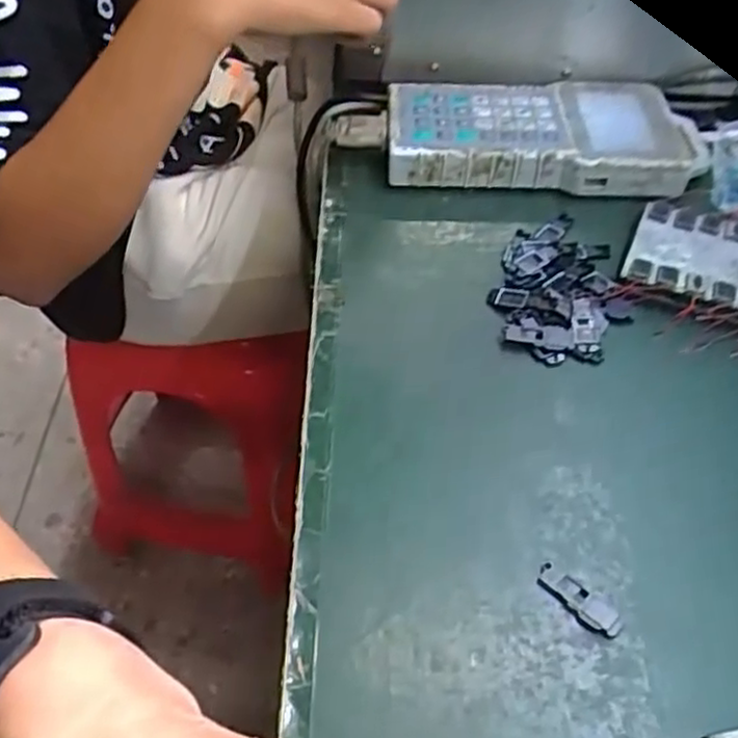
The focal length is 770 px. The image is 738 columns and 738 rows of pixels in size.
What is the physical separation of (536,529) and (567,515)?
0.70 inches

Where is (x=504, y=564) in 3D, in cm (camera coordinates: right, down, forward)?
(6.1, 8.8, 34.4)

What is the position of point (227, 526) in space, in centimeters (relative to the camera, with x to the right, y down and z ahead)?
(-18.8, 20.9, 102.1)

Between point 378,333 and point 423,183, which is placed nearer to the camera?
point 378,333

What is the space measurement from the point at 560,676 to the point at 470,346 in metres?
0.183

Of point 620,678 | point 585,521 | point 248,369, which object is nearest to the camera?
point 620,678

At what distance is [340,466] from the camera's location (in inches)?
14.88

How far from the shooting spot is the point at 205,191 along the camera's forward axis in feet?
2.337

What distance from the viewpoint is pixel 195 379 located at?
854mm

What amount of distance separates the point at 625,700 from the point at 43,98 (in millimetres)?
494

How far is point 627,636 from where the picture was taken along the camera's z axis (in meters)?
0.324

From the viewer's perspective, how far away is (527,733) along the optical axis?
0.980 feet

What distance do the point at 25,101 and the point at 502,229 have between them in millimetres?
328

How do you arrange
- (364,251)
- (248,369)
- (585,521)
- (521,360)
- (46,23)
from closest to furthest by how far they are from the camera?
(585,521), (521,360), (364,251), (46,23), (248,369)

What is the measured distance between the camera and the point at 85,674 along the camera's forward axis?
192 mm

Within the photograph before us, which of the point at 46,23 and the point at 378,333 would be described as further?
the point at 46,23

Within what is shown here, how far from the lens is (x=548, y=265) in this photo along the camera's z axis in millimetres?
469

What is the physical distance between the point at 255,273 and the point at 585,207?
0.301 m

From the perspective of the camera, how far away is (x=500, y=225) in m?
0.508

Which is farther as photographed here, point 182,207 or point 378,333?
point 182,207

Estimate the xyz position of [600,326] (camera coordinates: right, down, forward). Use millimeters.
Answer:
(133, -24, 441)

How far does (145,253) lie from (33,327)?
0.778 metres

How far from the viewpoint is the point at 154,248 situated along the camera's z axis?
0.685 meters
